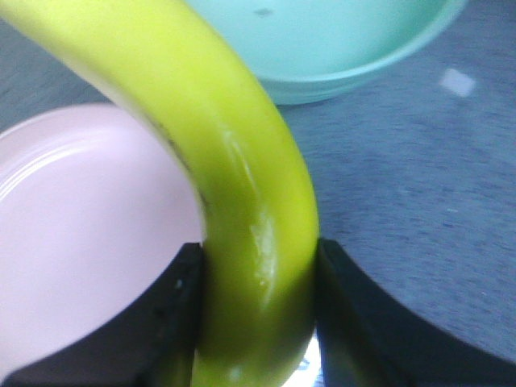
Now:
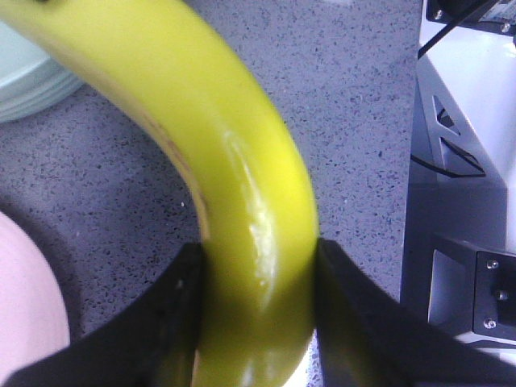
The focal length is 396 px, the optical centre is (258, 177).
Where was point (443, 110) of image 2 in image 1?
out of view
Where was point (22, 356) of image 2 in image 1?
hidden
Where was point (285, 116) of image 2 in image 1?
[463, 186]
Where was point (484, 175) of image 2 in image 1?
out of view
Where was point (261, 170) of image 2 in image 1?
moved
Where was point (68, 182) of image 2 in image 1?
hidden
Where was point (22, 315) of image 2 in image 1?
hidden
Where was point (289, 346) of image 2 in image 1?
on the gripper
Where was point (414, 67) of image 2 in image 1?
out of view
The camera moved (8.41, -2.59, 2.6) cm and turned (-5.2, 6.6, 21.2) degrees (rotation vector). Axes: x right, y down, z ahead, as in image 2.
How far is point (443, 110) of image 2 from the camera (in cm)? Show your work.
Match in image 1: out of view, so can't triangulate
Depth by eye ≈ 47.2 cm
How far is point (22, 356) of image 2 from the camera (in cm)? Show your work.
Match in image 1: hidden, so can't triangulate
Depth by eye ≈ 22.9 cm
